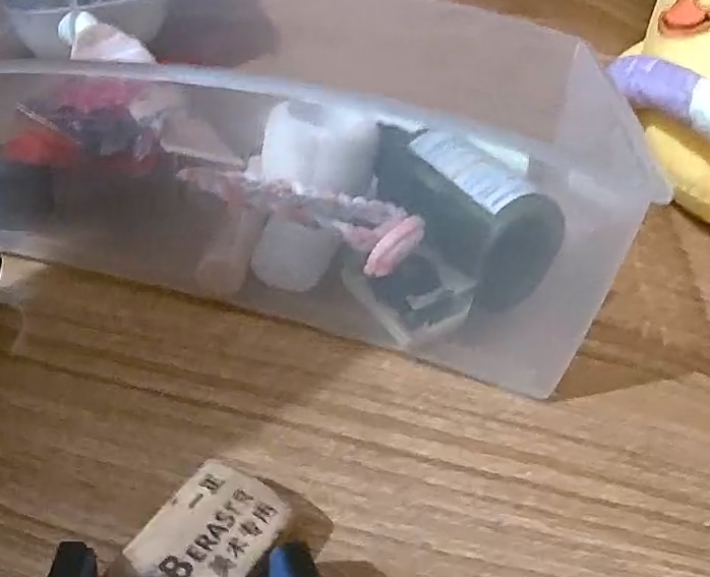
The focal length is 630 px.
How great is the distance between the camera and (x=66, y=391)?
0.507 feet

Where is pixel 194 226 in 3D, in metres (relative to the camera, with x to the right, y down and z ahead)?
(-0.044, -0.018, 0.173)

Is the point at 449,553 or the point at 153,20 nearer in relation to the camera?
the point at 449,553

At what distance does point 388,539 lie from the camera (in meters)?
0.135

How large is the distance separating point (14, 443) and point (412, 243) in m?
0.113

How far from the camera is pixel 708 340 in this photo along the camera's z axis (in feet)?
0.734

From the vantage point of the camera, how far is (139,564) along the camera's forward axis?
107 mm

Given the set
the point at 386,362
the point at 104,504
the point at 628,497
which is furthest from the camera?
the point at 386,362

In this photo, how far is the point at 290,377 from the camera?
0.562 ft

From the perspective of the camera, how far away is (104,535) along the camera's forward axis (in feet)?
0.402

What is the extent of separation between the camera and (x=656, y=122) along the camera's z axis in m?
0.275

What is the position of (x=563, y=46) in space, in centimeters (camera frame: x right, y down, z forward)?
(9.9, -11.0, 26.1)

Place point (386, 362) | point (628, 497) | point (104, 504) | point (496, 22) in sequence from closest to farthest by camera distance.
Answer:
point (104, 504)
point (628, 497)
point (386, 362)
point (496, 22)

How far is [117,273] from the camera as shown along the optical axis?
0.626ft

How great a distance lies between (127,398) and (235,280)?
47 mm

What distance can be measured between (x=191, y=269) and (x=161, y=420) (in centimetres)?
5.0

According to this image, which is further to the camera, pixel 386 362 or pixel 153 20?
pixel 153 20

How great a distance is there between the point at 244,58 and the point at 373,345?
0.596ft

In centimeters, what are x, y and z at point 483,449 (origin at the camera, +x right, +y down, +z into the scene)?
(3.5, 4.1, 16.2)

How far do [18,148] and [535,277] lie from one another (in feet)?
0.489

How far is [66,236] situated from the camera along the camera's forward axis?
0.186 m

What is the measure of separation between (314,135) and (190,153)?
0.113 ft

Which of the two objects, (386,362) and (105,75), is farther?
(386,362)
